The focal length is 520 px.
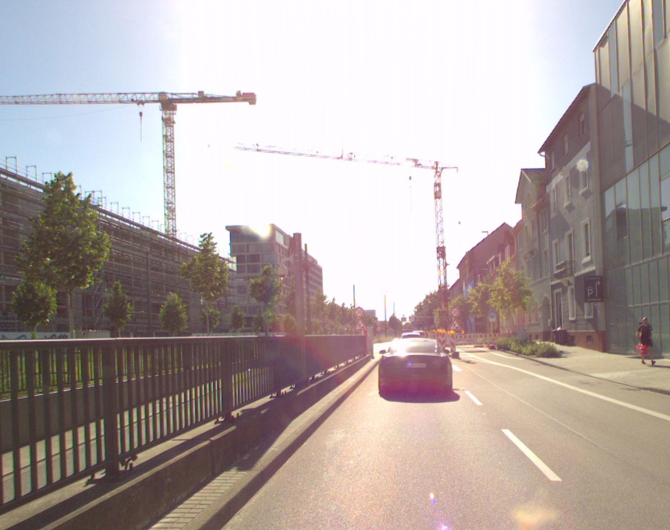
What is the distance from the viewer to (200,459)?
4830 millimetres

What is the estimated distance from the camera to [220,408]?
6086 millimetres

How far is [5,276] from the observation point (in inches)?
2598

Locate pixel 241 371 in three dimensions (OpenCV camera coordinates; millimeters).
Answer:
(-1173, 1370, 6895)

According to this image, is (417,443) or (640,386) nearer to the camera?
(417,443)

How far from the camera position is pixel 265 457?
5924mm

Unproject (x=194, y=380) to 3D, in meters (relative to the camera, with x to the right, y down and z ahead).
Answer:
(-1.40, 1.17, 5.47)

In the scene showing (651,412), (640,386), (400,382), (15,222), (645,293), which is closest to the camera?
(651,412)

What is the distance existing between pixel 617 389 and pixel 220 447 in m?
12.0

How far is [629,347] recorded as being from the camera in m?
25.3

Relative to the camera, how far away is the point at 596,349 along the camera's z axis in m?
29.3

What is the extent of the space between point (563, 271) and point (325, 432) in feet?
97.6

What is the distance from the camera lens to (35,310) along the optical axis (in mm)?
36557

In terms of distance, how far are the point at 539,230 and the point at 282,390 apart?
129 ft

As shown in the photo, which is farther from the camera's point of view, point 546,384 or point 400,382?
point 546,384

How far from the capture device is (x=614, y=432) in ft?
24.3

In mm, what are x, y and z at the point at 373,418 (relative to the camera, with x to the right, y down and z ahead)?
(733, 2781, 9362)

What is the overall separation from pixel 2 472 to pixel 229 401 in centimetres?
353

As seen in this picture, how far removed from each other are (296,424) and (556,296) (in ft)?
114

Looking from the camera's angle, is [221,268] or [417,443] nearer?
[417,443]

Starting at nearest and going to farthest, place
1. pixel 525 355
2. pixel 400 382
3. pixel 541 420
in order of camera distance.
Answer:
pixel 541 420
pixel 400 382
pixel 525 355

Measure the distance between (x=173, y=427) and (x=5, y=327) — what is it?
66371 mm

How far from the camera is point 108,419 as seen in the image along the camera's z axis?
3860 millimetres
